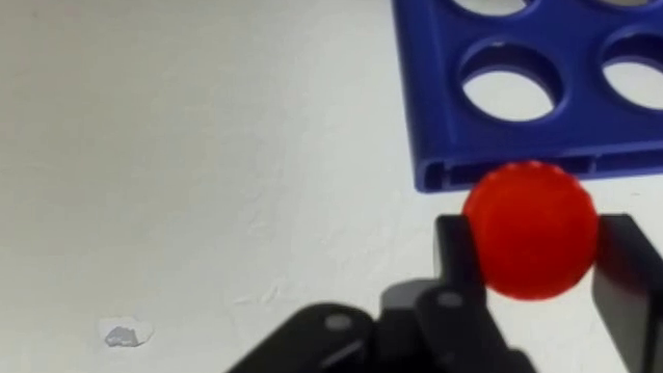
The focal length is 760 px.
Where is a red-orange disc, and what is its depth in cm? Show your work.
Position in the image: (528, 209)
Opposite edges: (514, 163), (555, 295)
Size in pixels = √((555 − 514)² + (295 − 163)²) = 138 px
Physical size ≈ 3.0 cm
Distance from the camera = focal length × physical size / size in pixels = 760 × 3.0 / 138 = 16.5 cm
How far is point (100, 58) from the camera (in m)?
0.361
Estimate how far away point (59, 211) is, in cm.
32.7
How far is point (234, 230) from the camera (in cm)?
34.8
